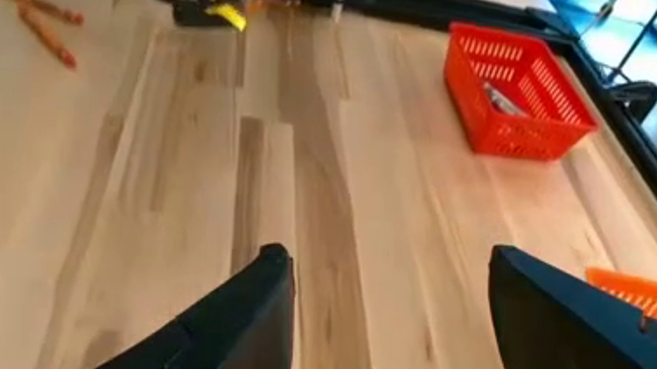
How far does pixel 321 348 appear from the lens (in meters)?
0.344

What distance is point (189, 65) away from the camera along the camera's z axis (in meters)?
0.511

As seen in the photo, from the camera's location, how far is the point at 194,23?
17.57 inches

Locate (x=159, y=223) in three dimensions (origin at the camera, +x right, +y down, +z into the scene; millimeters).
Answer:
(-112, 26, 381)

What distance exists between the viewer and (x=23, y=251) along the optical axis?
34.1 cm

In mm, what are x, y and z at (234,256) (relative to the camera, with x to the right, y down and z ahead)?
(-61, 47, 376)

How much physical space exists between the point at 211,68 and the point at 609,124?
17.25 inches

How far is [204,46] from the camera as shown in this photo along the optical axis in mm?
536

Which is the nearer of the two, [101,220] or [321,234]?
[101,220]

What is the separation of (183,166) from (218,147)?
3.6 cm

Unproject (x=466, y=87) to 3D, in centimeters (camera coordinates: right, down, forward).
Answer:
(13.3, -9.3, 53.5)

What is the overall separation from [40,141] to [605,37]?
3.222m

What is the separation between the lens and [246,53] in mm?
547

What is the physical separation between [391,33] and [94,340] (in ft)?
1.530

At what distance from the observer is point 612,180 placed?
1.798 feet

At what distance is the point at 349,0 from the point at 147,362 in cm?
63.5

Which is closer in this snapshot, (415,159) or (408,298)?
(408,298)

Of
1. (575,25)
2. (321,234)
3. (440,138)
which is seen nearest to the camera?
(321,234)

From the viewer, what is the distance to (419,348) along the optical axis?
1.182 feet

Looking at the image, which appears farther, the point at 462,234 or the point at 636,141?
the point at 636,141

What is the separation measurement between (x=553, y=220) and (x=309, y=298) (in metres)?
0.241

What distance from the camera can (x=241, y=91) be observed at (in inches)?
19.82

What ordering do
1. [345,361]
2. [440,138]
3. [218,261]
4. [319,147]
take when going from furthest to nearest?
1. [440,138]
2. [319,147]
3. [218,261]
4. [345,361]
